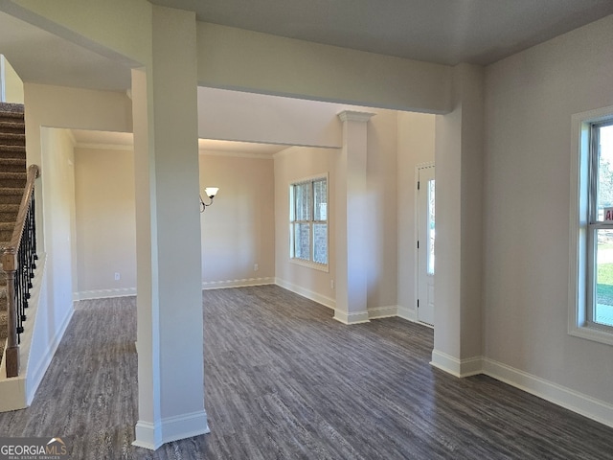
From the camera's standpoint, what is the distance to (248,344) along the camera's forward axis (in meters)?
4.48

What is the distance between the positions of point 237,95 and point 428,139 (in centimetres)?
252

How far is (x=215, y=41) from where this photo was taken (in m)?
2.71

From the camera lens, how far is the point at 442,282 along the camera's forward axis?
3.72 m

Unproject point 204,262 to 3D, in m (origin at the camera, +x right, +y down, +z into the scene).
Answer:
(-2.04, 0.64, 7.79)

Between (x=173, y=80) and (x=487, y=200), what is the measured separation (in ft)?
9.25

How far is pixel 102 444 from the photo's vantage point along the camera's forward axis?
2.50 m

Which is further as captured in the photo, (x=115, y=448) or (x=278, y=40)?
(x=278, y=40)

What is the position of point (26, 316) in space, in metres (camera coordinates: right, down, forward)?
(-2.44, 0.75, 3.39)

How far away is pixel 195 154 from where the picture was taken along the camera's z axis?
8.46ft

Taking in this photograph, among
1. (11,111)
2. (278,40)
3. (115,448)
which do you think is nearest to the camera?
(115,448)

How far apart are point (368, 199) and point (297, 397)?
10.2ft

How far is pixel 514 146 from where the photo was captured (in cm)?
332

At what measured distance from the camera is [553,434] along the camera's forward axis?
2.56m

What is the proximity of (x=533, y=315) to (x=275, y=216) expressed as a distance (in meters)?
5.90

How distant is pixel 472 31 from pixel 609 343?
7.88 ft

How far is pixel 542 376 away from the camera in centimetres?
311

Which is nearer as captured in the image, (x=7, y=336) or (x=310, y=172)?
(x=7, y=336)

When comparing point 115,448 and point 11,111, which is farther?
point 11,111

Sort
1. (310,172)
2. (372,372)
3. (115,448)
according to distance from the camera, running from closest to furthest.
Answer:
(115,448)
(372,372)
(310,172)

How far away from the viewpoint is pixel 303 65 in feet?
9.82

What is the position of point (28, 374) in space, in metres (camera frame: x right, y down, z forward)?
(-2.22, 1.15, 3.11)

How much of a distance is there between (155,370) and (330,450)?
3.97 ft
